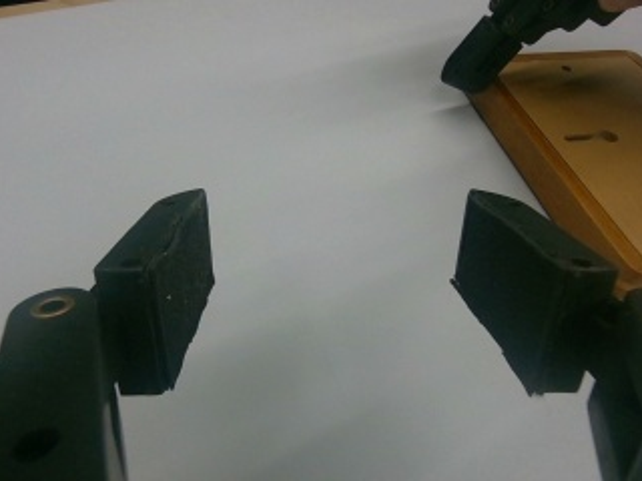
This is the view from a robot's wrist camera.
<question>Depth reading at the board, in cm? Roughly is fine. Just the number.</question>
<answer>23</answer>
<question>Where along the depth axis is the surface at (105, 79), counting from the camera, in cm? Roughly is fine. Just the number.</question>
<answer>27</answer>
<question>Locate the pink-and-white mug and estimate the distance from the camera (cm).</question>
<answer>no pink-and-white mug in this image</answer>
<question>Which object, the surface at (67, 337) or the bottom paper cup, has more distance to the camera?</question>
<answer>no bottom paper cup visible</answer>
